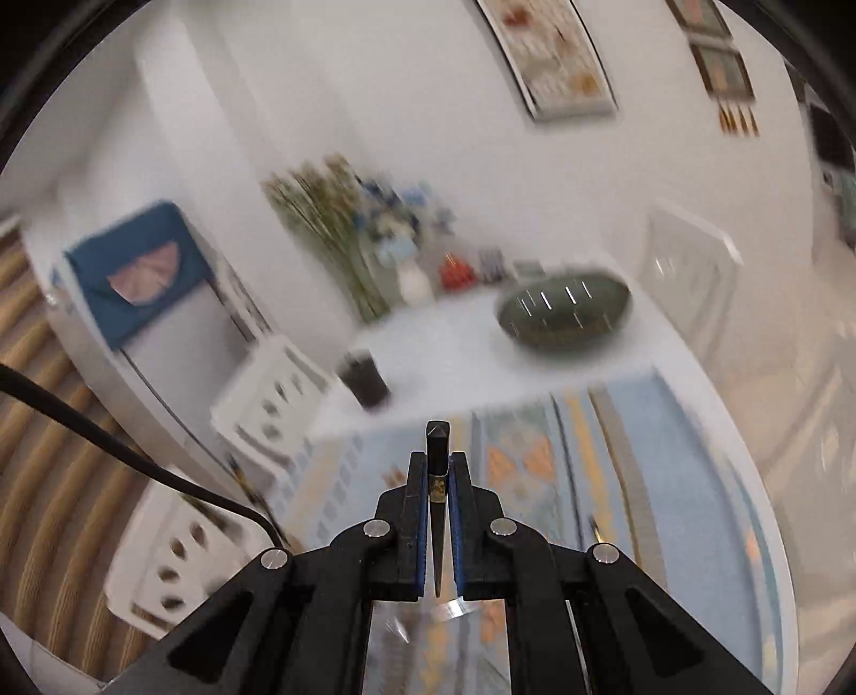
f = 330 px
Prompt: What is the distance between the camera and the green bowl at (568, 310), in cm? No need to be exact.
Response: about 60 centimetres

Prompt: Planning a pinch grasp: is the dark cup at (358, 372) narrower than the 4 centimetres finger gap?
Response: no

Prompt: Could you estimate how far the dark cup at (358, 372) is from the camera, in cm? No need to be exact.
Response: about 59 centimetres

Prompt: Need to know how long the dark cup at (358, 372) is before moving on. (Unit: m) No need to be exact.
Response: about 0.12 metres

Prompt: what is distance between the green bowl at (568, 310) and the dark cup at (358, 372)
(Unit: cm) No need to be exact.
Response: about 42 centimetres

